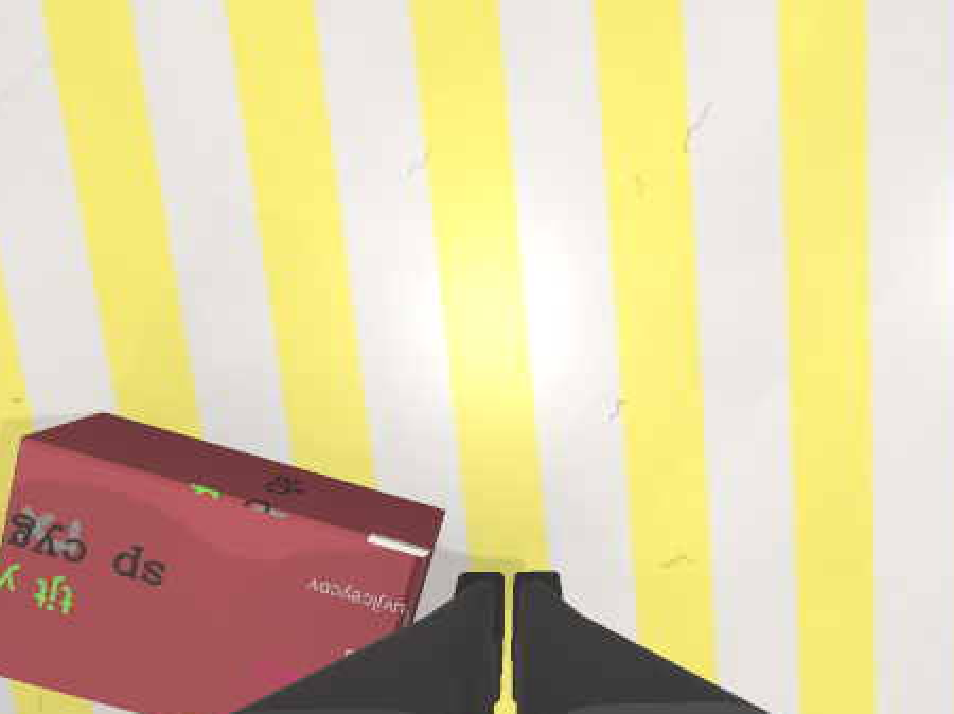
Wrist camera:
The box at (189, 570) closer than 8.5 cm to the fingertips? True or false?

True

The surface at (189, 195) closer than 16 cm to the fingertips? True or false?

True

